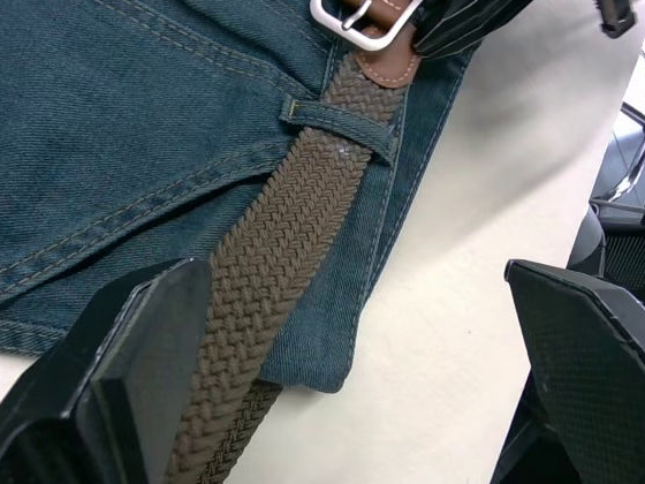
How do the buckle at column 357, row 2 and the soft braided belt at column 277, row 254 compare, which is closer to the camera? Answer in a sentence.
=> It's the soft braided belt.
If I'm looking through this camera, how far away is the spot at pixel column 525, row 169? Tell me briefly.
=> About 250 mm.
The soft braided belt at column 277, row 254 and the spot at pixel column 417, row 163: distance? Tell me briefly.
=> Roughly 86 mm in a straight line.
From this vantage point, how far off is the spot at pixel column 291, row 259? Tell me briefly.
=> Around 160 mm.
